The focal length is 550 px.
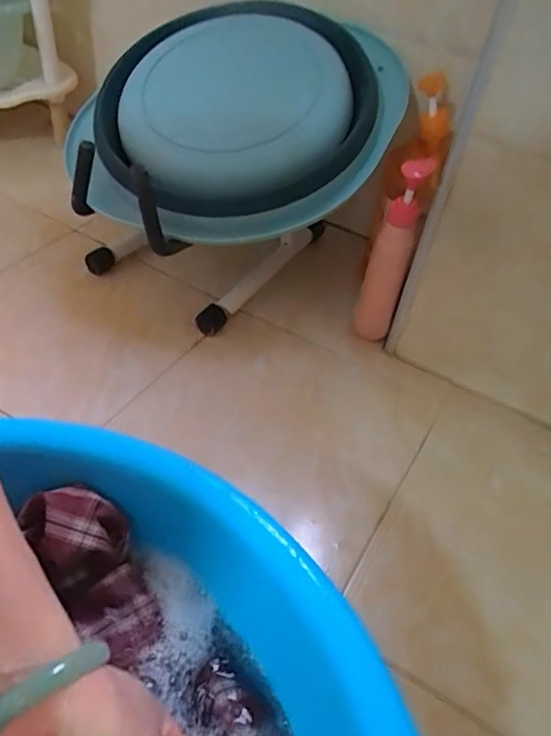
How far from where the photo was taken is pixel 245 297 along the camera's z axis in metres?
0.750

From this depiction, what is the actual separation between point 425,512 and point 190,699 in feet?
0.952

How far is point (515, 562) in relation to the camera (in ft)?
1.726

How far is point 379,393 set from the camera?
2.173 feet

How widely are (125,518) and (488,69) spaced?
68.6 centimetres

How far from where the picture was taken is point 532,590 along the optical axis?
1.667ft

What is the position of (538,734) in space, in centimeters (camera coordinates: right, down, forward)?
(20.3, 28.3, 42.7)

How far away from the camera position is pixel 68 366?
2.170ft

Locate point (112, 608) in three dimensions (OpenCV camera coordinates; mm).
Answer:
(-109, 161, 369)

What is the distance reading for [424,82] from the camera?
630 mm

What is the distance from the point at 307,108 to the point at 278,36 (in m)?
0.174

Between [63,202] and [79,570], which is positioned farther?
[63,202]

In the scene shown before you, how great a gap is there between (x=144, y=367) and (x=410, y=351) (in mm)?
334

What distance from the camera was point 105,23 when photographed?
3.103 ft

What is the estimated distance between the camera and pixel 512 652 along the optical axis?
46.8 cm

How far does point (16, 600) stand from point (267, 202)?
458 millimetres

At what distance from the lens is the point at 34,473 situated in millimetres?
370

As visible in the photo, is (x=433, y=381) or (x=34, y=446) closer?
(x=34, y=446)

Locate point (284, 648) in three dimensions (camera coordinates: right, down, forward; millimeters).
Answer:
(6, 172, 339)

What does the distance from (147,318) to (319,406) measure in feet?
0.832

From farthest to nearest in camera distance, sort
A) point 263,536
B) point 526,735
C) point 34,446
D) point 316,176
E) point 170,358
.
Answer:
point 170,358, point 316,176, point 526,735, point 34,446, point 263,536

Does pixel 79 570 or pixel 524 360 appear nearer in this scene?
pixel 79 570

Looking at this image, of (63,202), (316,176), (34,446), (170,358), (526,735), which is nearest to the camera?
(34,446)
